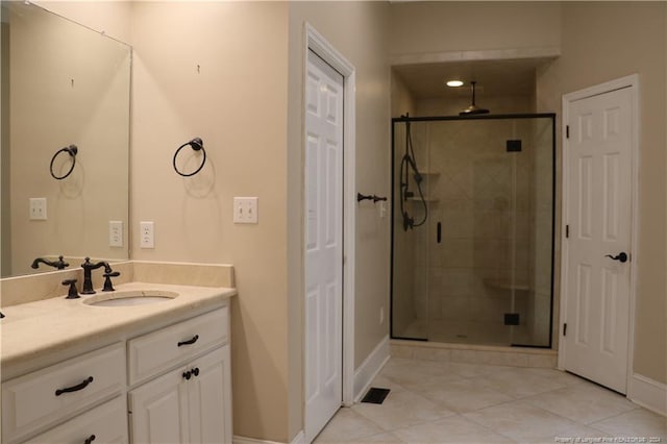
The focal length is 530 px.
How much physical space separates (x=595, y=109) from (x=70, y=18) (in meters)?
3.41

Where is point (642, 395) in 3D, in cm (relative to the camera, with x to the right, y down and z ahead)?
(199, 112, 339)

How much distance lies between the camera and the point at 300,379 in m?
2.54

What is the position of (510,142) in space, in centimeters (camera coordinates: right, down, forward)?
(148, -67, 442)

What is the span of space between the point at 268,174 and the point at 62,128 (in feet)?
2.99

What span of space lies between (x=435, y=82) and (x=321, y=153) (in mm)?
2883

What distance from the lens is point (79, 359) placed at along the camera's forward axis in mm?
1573

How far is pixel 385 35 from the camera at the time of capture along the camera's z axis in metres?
4.35

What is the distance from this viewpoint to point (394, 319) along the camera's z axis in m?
4.59

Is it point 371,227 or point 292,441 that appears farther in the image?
point 371,227

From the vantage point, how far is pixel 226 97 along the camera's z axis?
7.93 ft

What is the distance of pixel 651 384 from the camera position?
3328 mm

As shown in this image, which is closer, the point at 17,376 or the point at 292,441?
the point at 17,376

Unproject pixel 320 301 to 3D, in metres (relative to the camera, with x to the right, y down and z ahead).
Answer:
(-0.07, 0.44, 2.89)

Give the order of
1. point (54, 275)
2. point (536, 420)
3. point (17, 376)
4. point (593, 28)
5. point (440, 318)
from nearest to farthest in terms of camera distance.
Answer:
point (17, 376)
point (54, 275)
point (536, 420)
point (593, 28)
point (440, 318)

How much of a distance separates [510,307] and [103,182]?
347cm

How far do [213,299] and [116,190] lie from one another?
0.79 metres

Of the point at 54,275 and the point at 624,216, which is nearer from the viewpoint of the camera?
the point at 54,275

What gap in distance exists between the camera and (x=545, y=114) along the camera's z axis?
428 centimetres

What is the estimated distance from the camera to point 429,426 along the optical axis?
3.03 meters

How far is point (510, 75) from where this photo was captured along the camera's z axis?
4.95 m

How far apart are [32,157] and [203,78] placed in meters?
0.81

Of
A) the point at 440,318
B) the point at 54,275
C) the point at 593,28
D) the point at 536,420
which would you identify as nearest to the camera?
the point at 54,275
